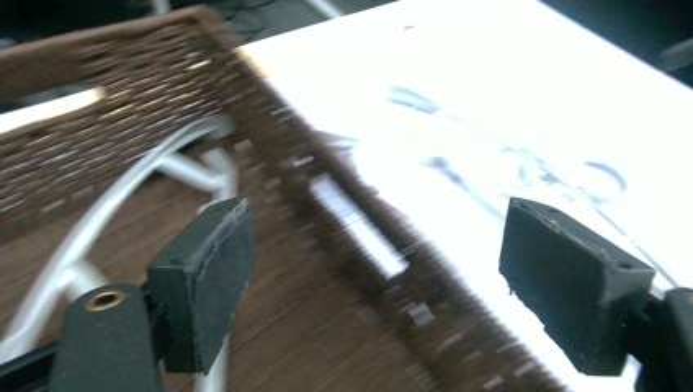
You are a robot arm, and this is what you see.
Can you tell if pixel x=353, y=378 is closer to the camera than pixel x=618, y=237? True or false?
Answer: true
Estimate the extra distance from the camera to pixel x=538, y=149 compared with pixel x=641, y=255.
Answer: approximately 66mm
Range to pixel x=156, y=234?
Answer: approximately 273mm
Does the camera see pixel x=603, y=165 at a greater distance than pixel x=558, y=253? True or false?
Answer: true
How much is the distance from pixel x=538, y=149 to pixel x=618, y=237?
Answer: approximately 120mm
